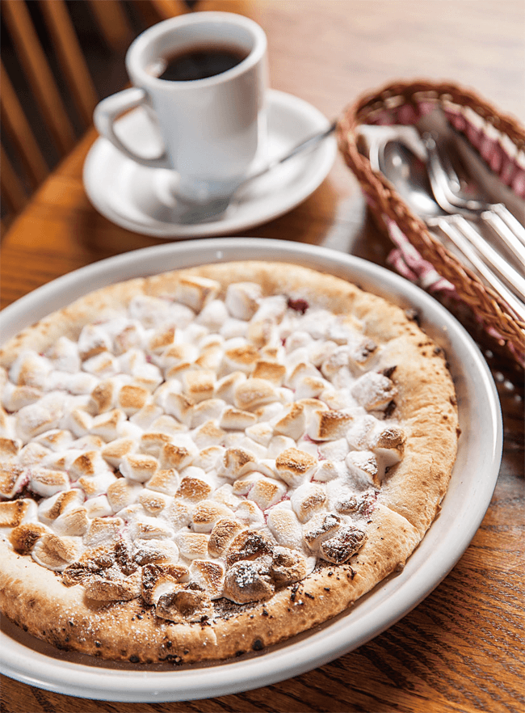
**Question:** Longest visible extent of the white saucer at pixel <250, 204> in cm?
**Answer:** 15.2

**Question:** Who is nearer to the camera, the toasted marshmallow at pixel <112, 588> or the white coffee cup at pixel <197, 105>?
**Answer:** toasted marshmallow

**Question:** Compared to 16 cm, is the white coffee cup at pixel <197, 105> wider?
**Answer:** no

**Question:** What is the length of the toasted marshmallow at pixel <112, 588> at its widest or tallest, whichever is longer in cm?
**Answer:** 2.3

